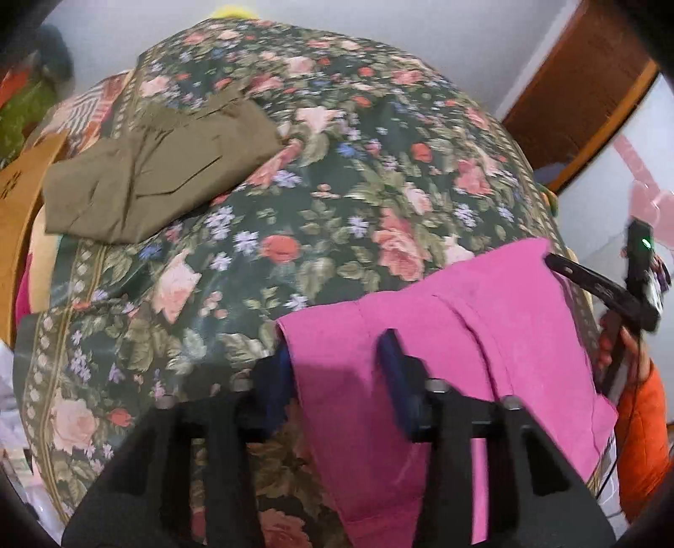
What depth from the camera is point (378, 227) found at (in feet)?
0.598

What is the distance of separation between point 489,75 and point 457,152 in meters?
1.968

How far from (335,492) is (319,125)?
25.1 cm

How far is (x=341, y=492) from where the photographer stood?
8.0cm

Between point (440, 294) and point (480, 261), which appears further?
point (480, 261)

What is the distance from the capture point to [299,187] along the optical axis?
0.567 ft

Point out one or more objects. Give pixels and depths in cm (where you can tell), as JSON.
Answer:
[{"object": "floral bedspread", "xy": [337, 177], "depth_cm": 18.6}, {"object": "folded olive-brown garment", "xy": [155, 168], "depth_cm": 23.4}, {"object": "pink pants", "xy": [455, 350], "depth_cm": 12.0}, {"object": "brown wooden door", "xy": [581, 84]}]

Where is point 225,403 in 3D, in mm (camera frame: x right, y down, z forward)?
(-35, 40, 67)

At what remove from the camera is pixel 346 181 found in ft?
0.616

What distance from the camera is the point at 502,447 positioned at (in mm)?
50

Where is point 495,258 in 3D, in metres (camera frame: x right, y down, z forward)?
(0.140, -0.012, 0.201)

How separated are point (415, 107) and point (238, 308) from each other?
13.40 inches

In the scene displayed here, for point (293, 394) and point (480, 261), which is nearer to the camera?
point (293, 394)

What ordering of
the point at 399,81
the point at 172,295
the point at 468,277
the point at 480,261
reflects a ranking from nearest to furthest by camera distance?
the point at 172,295 < the point at 468,277 < the point at 480,261 < the point at 399,81

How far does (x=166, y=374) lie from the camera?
105 millimetres

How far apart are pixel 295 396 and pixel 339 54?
1.860 feet

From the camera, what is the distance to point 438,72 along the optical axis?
41.4 centimetres

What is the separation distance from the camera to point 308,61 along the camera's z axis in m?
0.348
